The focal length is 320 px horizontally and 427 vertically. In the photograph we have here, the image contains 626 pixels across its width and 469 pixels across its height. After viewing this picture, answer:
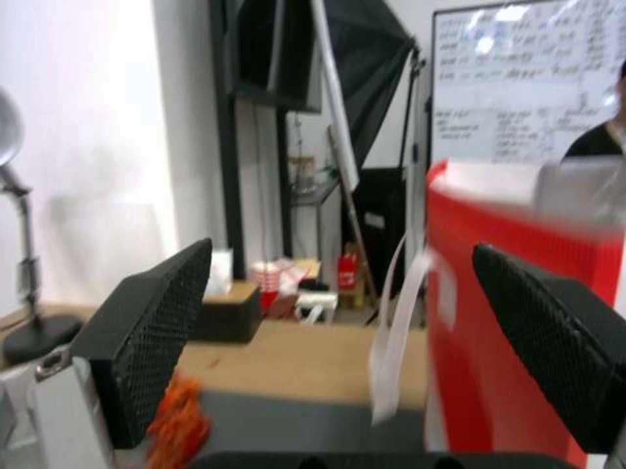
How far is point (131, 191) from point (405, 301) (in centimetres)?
77.7

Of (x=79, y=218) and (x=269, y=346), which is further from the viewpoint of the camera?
(x=79, y=218)

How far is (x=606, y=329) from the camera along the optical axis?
7.3 cm

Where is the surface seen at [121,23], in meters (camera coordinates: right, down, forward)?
(-0.442, -0.360, 0.720)

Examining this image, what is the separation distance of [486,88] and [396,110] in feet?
2.13

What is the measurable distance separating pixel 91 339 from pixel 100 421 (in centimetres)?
1.4

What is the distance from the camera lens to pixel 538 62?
6.895ft

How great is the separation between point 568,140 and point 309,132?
6.201 feet

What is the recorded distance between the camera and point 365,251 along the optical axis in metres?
2.76

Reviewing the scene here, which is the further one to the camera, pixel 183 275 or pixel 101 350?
pixel 183 275

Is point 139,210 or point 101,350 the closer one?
point 101,350

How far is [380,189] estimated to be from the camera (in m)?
2.62

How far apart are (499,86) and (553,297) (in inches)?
99.73

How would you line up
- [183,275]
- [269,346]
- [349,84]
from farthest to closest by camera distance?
[349,84] > [269,346] > [183,275]

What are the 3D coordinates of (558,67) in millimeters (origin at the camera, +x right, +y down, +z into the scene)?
(1629, -825, 2087)

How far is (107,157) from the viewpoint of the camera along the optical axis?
78.9 centimetres

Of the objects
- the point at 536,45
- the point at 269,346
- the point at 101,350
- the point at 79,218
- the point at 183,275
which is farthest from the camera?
the point at 536,45

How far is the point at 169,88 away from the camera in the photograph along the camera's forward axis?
757mm

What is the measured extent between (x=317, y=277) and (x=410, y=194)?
5.076 ft

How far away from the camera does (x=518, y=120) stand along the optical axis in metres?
2.18

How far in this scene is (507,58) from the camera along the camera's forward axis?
213.2cm

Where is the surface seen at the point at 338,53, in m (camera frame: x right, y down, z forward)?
(0.088, -0.492, 1.155)

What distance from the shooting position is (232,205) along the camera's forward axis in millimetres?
891
